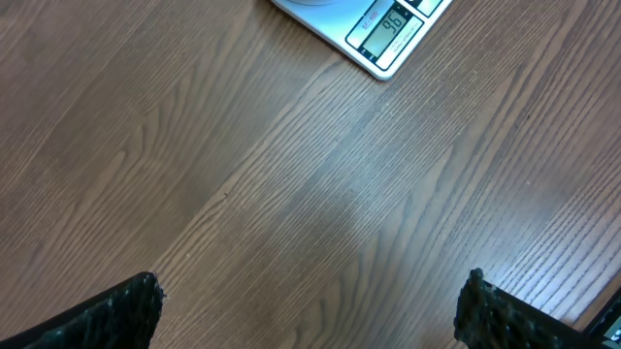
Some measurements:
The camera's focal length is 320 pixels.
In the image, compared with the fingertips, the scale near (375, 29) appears higher.
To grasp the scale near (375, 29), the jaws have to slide right.
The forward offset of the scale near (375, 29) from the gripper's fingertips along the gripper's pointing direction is 292mm.
